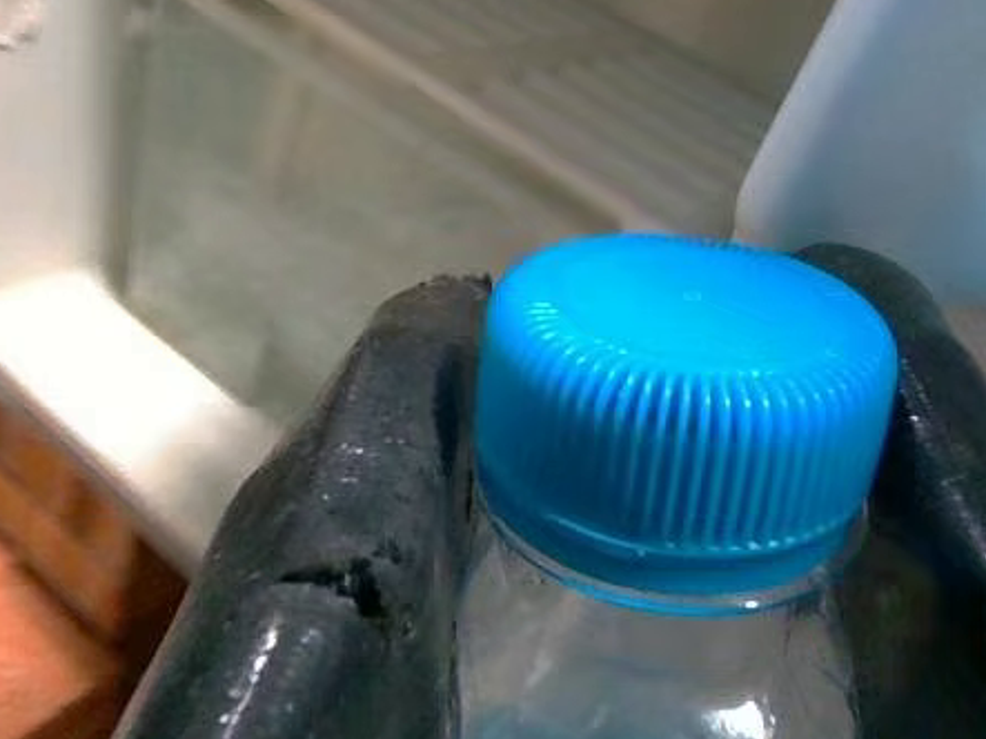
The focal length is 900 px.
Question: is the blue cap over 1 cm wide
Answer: Yes

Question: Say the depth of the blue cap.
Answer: About 5.8 cm

